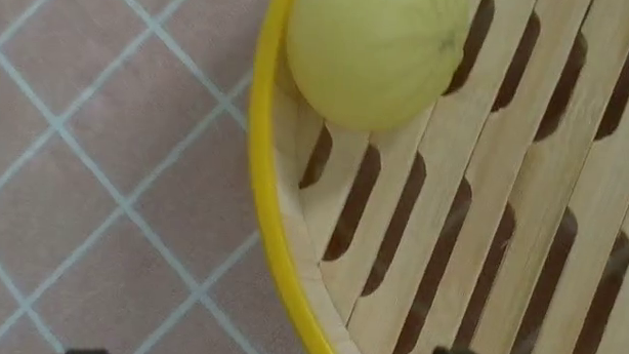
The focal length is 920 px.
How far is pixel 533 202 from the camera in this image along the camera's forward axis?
0.26 metres

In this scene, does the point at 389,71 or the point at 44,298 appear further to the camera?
the point at 44,298

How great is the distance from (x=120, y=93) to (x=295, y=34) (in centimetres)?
9.9

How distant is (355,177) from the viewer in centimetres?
26.7

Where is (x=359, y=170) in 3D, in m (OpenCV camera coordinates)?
(0.013, -0.002, 0.268)

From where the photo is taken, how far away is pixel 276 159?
23.9 centimetres

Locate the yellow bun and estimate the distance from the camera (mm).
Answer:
(376,24), 232 mm

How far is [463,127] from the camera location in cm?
26.3

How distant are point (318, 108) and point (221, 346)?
91 mm

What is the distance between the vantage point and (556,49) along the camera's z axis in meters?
0.26

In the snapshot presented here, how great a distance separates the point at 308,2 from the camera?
234 mm

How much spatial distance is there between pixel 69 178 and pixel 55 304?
4.3 cm

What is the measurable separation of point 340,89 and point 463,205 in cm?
5.5

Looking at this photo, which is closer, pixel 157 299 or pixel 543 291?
pixel 543 291

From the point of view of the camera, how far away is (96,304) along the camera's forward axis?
0.30m

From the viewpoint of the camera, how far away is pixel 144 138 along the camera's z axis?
0.31 m

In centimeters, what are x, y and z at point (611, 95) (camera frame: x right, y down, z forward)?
(8.0, -2.2, 26.0)
